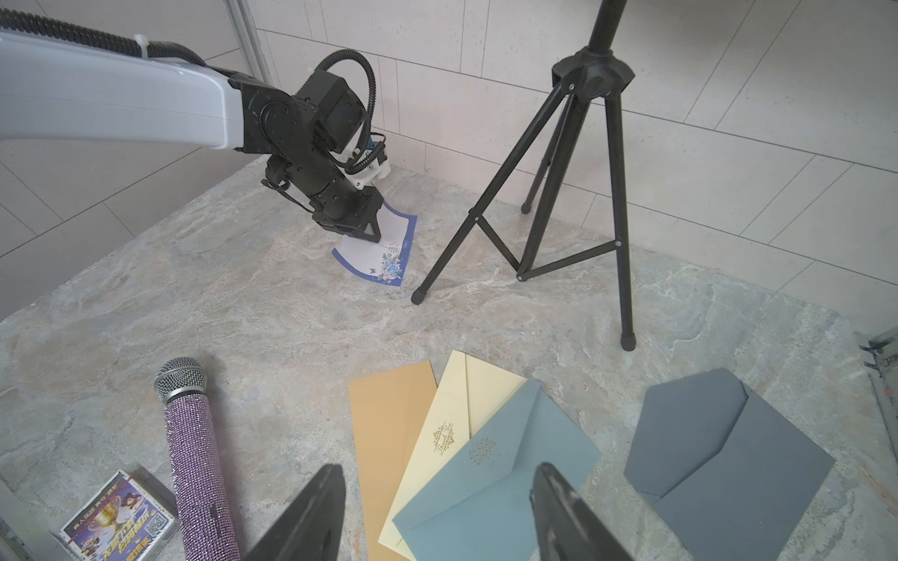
(1) Where does the teal envelope sit, left or right, with respect to the gripper?
Solution: right
(2) tcp to the teal envelope along the approach axis, how far
Answer in cm. No need to be exact. Write numbers in words.
Solution: seventeen centimetres
